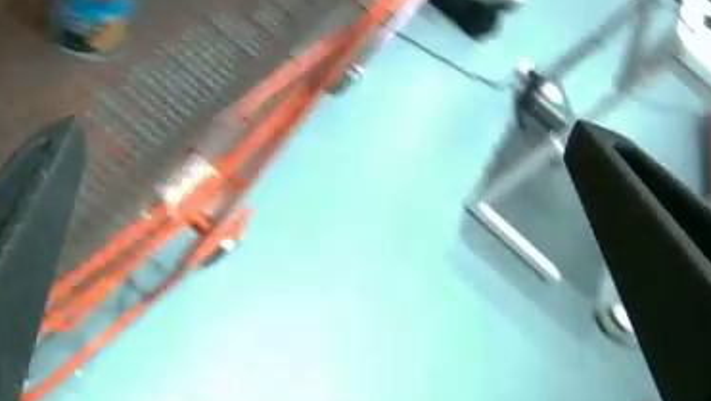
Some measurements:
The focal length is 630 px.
Checking the spot at <89, 332> against the spot at <280, 229>, the farther from the camera turns out to be the spot at <280, 229>.
Taking depth into account, the spot at <526, 54> and the spot at <89, 332> are 181 centimetres apart.
Measured from the camera, the spot at <526, 54> is 234 centimetres away.
